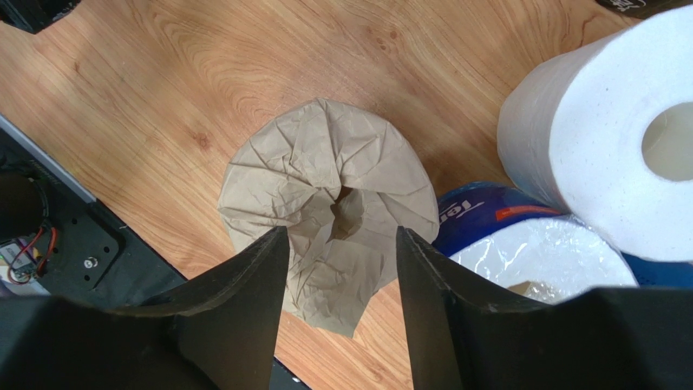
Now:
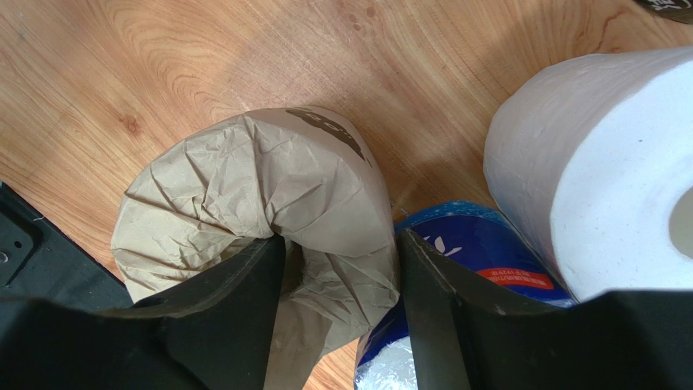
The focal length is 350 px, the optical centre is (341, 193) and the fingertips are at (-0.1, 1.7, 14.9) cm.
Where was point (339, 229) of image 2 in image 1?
[390, 174]
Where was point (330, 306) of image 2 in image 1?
[384, 238]
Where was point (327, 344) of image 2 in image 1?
[383, 276]
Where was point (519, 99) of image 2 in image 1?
[520, 89]
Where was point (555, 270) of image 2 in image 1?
[559, 198]
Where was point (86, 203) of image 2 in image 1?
[162, 211]
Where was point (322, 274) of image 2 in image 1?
[378, 215]
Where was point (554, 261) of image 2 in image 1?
[557, 191]
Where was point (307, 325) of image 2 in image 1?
[366, 260]
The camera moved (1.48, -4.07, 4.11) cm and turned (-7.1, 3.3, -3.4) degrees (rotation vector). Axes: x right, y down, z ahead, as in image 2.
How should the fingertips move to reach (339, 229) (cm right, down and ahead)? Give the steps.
In image 1: (390, 174)
Lens distortion: small
Corrected for the turn = (390, 174) rotated by (7.1, -3.3, 3.4) degrees = (372, 133)
Parallax in y = 133 - 229 = -96 px
Pixels from centre = 133 - 193 = -60 px
Depth = (focal length × move down - pixels from centre × move ahead) / parallax = (350 × (-4.07) - (-60) × 4.11) / (-96) = (-1424.5 - (-246.6)) / (-96) = -1177.9 / (-96) = 12.3 cm
Right of the camera = (x - centre x) × depth / focal length = (339 - 341) × 12.3 / 350 = -0.1 cm
Down from the camera = (y - centre y) × depth / focal length = (229 - 193) × 12.3 / 350 = 1.3 cm
From the fingertips = (right, down, depth) - fingertips = (-0.1, 1.3, 12.3) - (-0.1, 1.7, 14.9) = (0.0, -0.4, -2.6) cm
Between the fingers? no
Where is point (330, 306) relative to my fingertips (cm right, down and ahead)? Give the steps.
In image 1: (384, 238)
Lens distortion: small
Corrected for the turn = (384, 238) rotated by (7.1, -3.3, 3.4) degrees = (362, 196)
Parallax in y = 196 - 306 = -110 px
Pixels from centre = 196 - 193 = 3 px
Depth = (focal length × move down - pixels from centre × move ahead) / parallax = (350 × (-4.07) - 3 × 4.11) / (-110) = (-1424.5 - 12.33) / (-110) = -1436.83 / (-110) = 13.1 cm
Right of the camera = (x - centre x) × depth / focal length = (330 - 341) × 13.1 / 350 = -0.4 cm
Down from the camera = (y - centre y) × depth / focal length = (306 - 193) × 13.1 / 350 = 4.2 cm
From the fingertips = (right, down, depth) - fingertips = (-0.4, 4.2, 13.1) - (-0.1, 1.7, 14.9) = (-0.3, 2.5, -1.8) cm
Between the fingers? maybe
